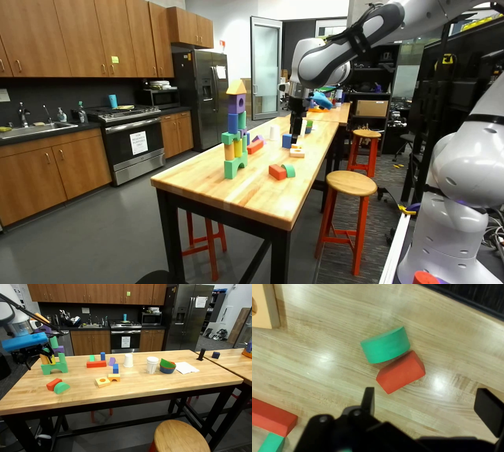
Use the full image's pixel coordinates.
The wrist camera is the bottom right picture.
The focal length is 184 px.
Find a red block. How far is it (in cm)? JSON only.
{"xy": [402, 374], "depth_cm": 30.5}
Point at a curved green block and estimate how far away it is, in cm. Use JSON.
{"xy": [387, 346], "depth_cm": 28.5}
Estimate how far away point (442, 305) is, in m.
0.287
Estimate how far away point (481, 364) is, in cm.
32.1
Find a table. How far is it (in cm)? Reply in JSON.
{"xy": [336, 383], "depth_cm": 37.0}
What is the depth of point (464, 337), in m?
0.305
